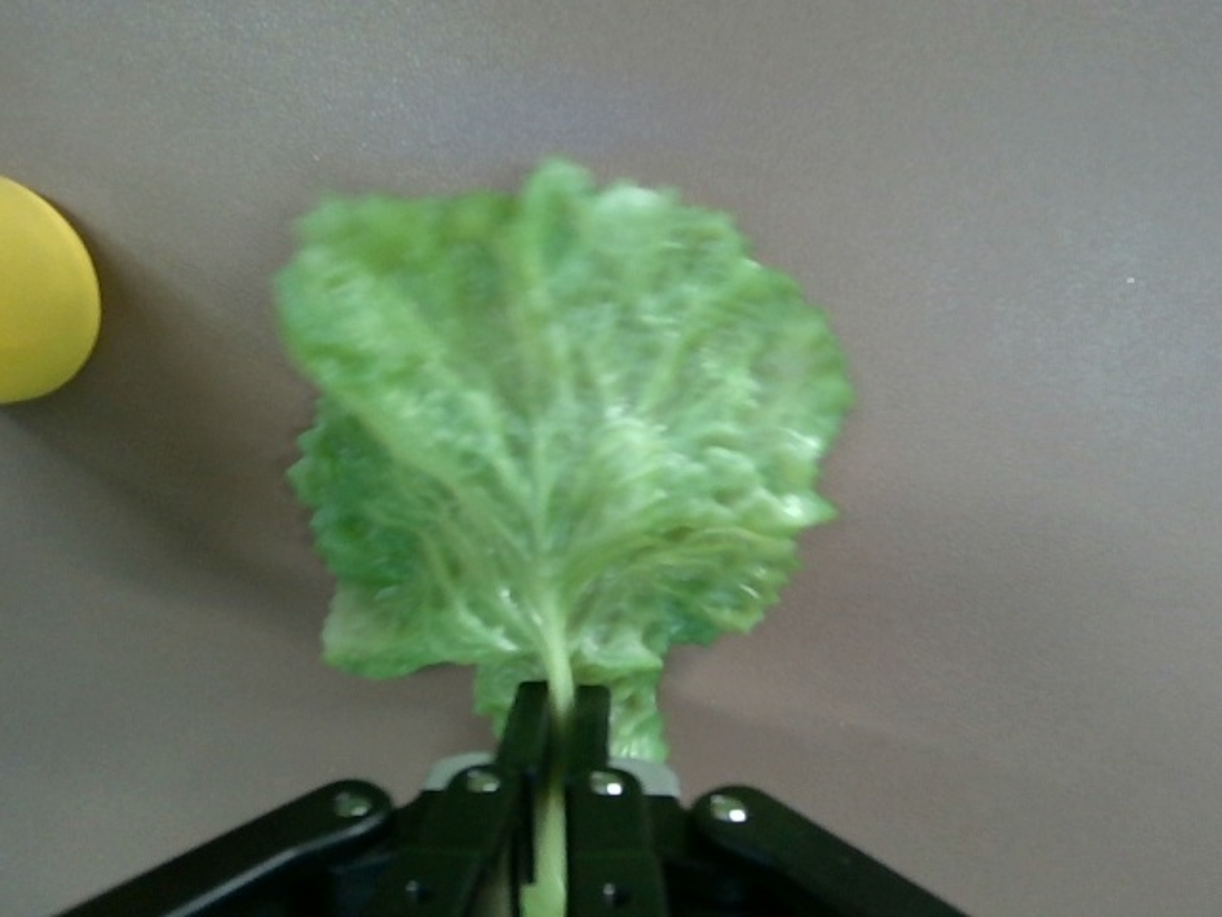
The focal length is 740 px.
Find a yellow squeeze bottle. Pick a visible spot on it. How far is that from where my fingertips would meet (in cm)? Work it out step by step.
Where the fingertips would meet: at (567, 730), depth ≈ 16.4 cm
Yellow squeeze bottle: at (39, 287), depth ≈ 13.7 cm
Ahead = object depth - fingertip depth = 13.7 - 16.4 = -2.7 cm
Right of the fingertips ≈ -9.7 cm
Down from the fingertips ≈ -9.2 cm
Total distance = √(ahead² + right² + down²) = √((-2.7)² + (-9.7)² + (-9.2)²) = 13.6 cm
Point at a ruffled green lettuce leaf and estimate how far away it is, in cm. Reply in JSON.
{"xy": [556, 461], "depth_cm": 14.7}
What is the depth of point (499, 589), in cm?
15.1
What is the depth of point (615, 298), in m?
0.148
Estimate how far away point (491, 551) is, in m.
0.150
